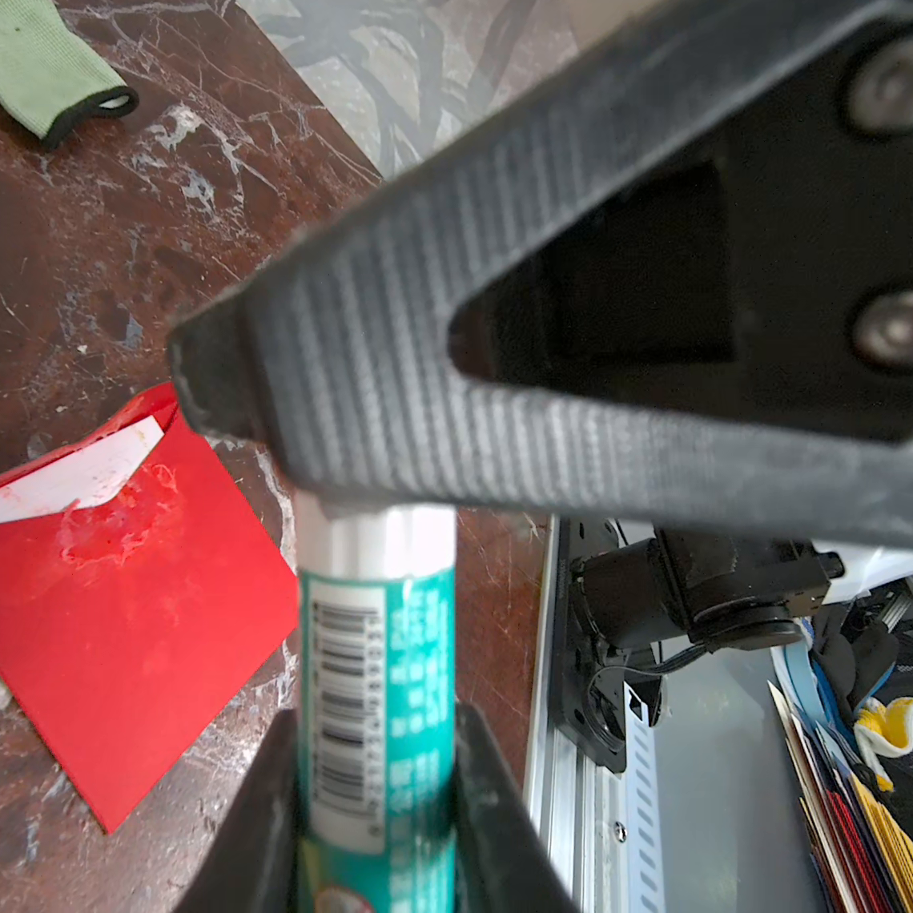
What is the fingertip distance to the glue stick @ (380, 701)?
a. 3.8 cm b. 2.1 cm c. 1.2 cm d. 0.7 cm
a.
